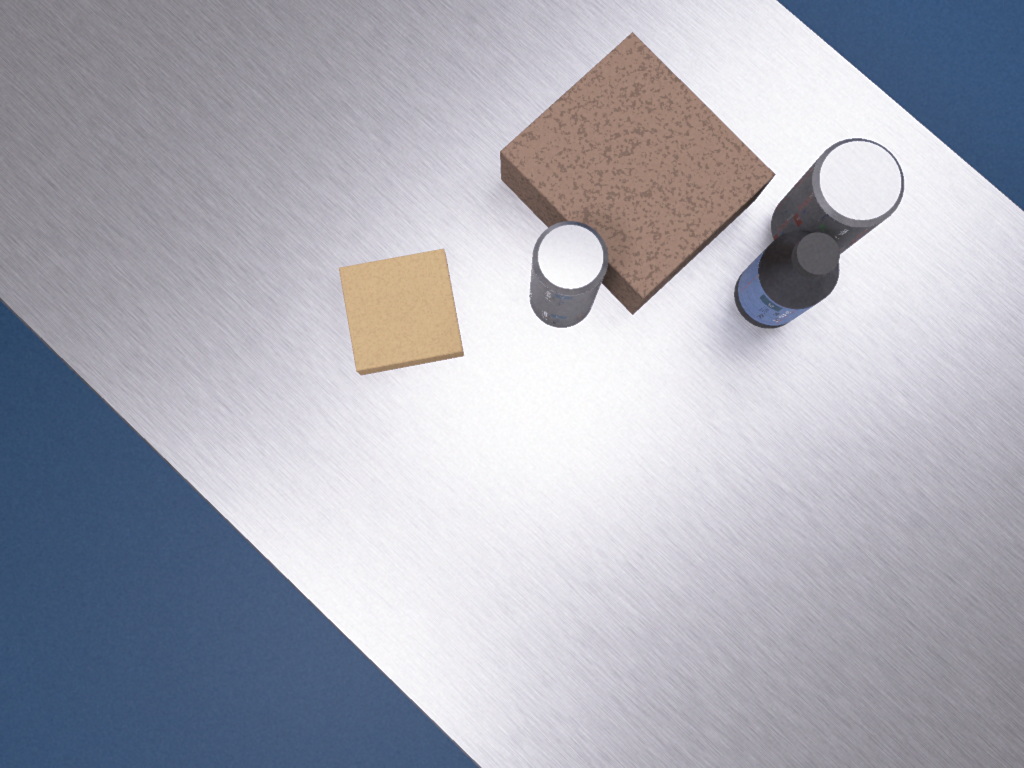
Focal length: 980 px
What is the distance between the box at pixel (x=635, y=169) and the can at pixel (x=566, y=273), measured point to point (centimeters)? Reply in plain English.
Best guess: 13.2 cm.

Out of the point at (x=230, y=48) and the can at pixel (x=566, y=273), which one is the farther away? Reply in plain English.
The point at (x=230, y=48), it's more distant.

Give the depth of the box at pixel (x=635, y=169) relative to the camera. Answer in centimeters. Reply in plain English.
It's roughly 75.6 cm from the lens.

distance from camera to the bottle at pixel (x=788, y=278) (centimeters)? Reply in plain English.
It's about 70.1 cm away.

